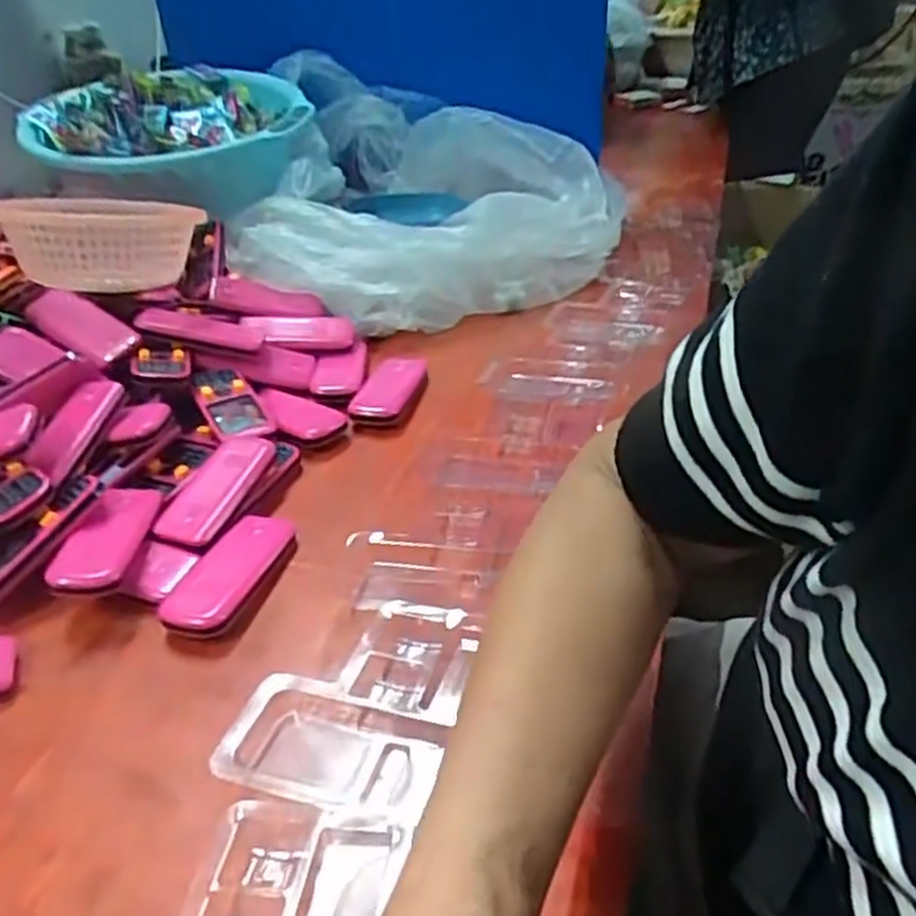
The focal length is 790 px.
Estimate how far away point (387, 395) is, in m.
0.685
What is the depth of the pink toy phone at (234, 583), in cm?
50.5
